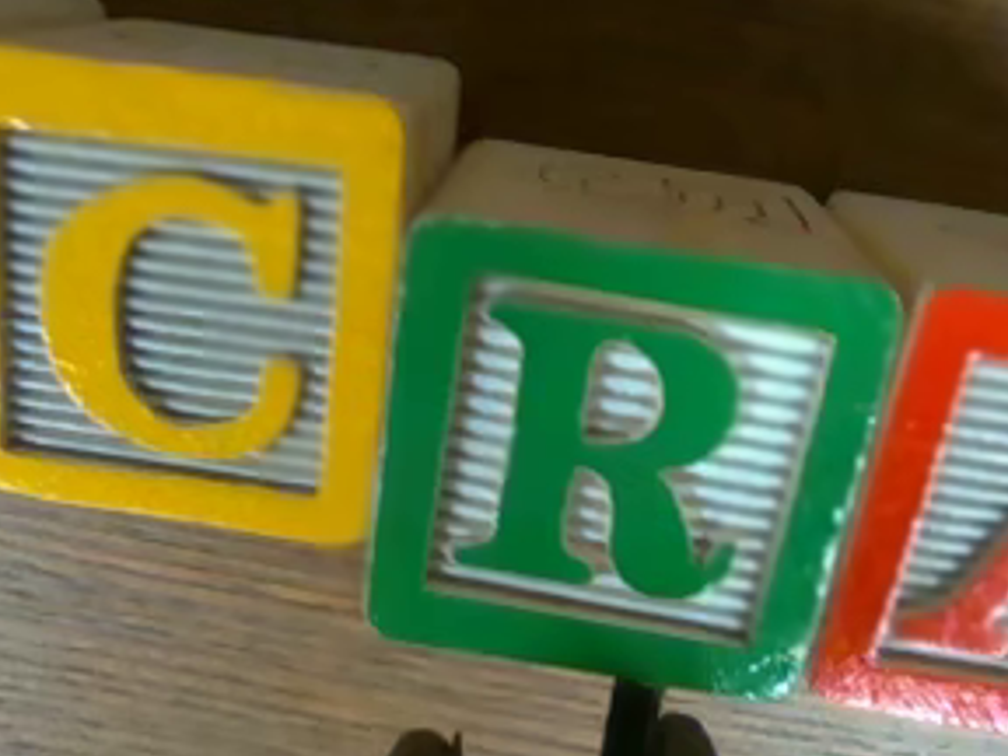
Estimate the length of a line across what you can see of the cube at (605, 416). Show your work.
True span ≈ 2.9 cm
Endpoints: (392, 384), (862, 456)
Apparent span = √((862 − 392)² + (456 − 384)²) = 475 px
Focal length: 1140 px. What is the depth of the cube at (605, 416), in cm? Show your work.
Depth = focal length × true span ÷ apparent span = 1140 × 2.9 ÷ 475 = 7.0 cm
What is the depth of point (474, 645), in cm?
7.7
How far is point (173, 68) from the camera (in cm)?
6.7
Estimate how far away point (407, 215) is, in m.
0.070
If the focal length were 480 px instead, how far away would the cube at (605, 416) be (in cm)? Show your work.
Depth = focal length × true span ÷ apparent span = 480 × 2.9 ÷ 475 = 2.9 cm
